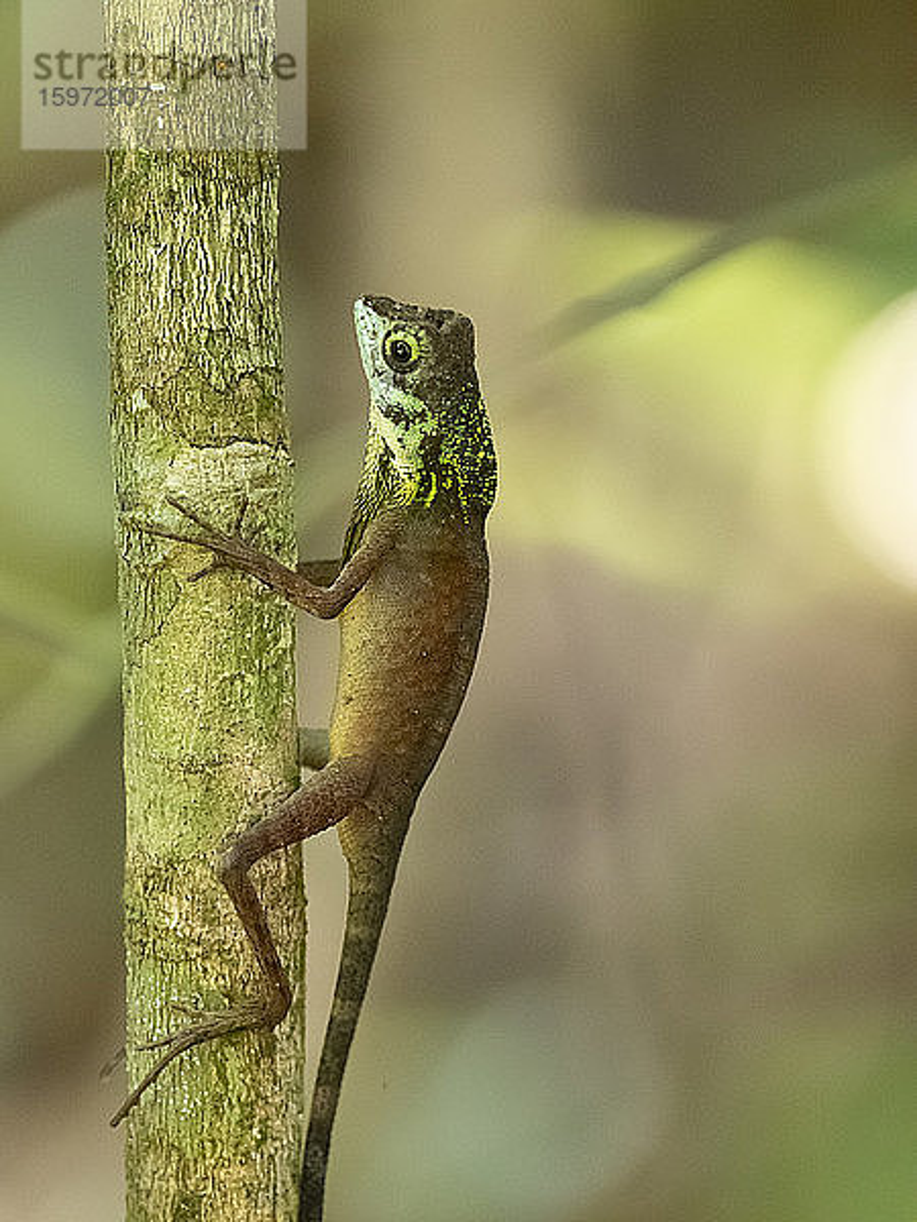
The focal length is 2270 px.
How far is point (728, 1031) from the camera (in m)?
0.245
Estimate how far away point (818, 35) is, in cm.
23.6
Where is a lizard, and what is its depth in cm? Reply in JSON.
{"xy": [382, 664], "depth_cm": 18.8}
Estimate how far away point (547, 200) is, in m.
0.240
